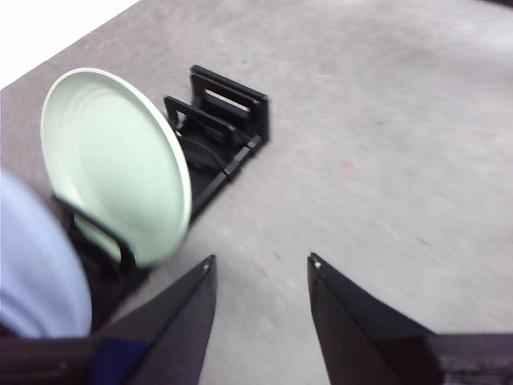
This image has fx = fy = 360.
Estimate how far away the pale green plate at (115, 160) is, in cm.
35.8
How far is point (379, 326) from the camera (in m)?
0.08
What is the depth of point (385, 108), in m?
0.53
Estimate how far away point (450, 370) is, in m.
0.05
